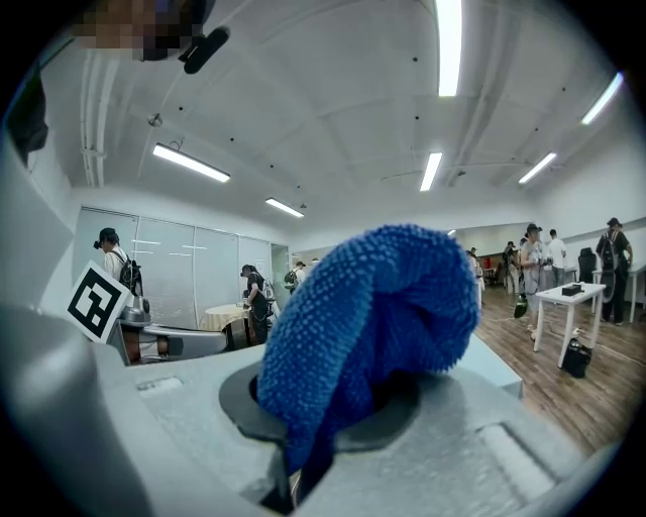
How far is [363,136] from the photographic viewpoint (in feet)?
7.514

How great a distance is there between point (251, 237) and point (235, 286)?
1.303 metres

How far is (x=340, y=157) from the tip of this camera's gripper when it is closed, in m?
3.517

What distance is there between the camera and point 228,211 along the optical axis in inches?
124.36

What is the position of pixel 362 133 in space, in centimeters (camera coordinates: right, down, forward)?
(67.5, -223.6, 222.9)

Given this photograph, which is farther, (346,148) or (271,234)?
(271,234)

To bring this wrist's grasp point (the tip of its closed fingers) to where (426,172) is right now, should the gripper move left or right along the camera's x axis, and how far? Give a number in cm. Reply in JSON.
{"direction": "right", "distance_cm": 165.5}

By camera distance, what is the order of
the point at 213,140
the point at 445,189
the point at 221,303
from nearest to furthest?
the point at 213,140, the point at 221,303, the point at 445,189

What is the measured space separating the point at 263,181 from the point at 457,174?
4.788 metres

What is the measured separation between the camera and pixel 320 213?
4924 millimetres

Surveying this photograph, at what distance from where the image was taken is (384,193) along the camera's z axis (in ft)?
13.416

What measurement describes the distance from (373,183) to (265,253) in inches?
140.18

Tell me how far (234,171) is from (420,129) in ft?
12.202

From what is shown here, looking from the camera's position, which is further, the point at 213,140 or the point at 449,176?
the point at 449,176

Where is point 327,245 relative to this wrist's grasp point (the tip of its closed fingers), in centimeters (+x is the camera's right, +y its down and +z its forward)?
(8.9, -47.2, 469.7)

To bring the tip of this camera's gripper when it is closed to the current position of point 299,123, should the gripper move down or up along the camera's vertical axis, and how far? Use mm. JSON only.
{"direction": "up", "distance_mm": 2252}

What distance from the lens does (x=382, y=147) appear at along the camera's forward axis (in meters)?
2.527

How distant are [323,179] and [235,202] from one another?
226.0 centimetres

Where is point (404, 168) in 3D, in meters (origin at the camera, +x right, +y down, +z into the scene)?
(1.866, -2.144, 3.044)

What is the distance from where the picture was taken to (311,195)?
433.7 cm

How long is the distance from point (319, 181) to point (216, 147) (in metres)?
2.433

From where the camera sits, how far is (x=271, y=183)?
3392 mm

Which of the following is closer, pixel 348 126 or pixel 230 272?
pixel 348 126

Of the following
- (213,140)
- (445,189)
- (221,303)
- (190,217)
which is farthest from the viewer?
(445,189)

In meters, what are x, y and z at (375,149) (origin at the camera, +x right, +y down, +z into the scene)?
(1.026, -2.199, 2.603)

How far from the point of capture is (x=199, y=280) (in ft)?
7.975

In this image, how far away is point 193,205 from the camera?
2.412 meters
